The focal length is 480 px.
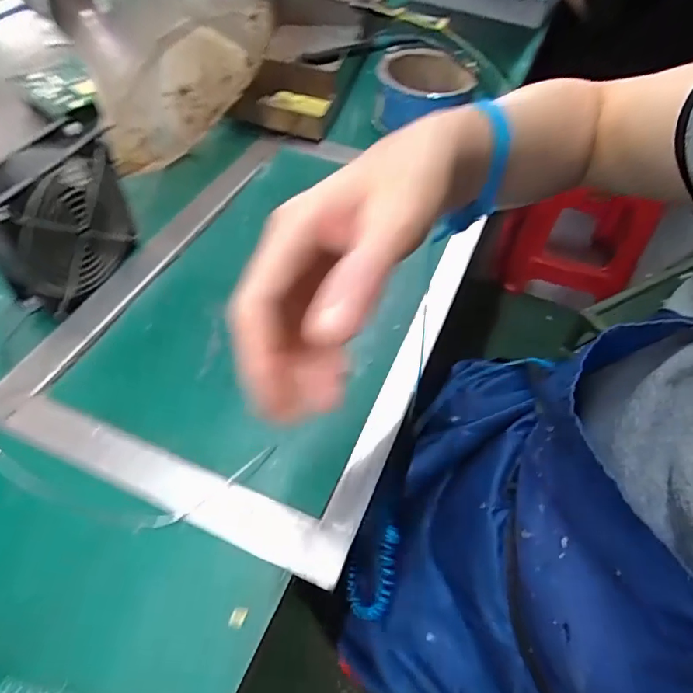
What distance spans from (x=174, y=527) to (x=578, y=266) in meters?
1.469

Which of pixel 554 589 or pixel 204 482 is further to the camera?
pixel 204 482

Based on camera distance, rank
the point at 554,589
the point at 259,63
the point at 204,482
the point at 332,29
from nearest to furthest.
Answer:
1. the point at 554,589
2. the point at 204,482
3. the point at 259,63
4. the point at 332,29

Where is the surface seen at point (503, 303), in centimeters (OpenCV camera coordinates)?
(49.9, -13.8, 153.7)

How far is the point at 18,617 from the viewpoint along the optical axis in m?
0.284

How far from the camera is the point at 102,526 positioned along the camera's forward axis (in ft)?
1.030

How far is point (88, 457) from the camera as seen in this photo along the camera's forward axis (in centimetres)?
34.1

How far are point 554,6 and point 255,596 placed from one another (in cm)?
110.1

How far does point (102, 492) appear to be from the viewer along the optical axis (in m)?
0.323

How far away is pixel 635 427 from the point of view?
0.227 m

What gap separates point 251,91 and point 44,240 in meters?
0.364

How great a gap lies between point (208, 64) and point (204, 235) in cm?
21.0

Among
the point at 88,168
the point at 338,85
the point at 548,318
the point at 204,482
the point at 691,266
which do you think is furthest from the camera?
the point at 548,318

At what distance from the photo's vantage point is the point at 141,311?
434mm

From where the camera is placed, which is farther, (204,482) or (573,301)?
(573,301)

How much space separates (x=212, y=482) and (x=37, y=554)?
112 mm

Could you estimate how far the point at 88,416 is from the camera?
1.195 ft

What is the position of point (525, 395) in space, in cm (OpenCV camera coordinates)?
(17.7, 4.8, 47.7)

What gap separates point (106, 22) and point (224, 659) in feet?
1.697

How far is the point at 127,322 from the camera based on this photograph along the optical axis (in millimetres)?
424

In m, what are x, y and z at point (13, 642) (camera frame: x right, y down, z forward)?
(-0.191, 0.170, 0.277)

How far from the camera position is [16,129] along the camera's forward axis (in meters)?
0.639

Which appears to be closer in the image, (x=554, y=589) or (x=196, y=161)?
(x=554, y=589)
